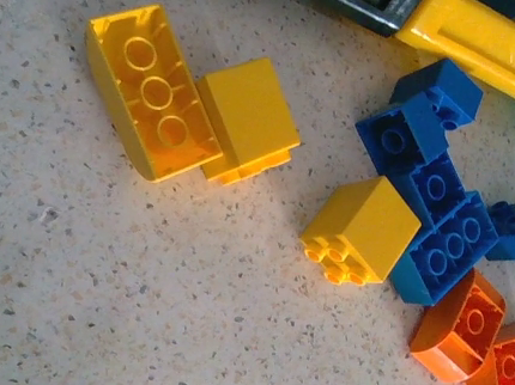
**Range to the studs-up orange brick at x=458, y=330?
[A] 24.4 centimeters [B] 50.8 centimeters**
[A]

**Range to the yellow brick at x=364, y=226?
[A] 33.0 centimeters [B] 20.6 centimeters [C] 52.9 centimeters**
[B]

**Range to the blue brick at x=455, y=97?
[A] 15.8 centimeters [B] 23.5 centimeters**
[B]

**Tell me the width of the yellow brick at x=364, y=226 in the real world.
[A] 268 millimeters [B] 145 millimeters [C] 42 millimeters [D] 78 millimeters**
[C]

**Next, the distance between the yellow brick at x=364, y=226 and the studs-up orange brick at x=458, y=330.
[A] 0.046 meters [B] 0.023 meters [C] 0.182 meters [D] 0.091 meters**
[D]

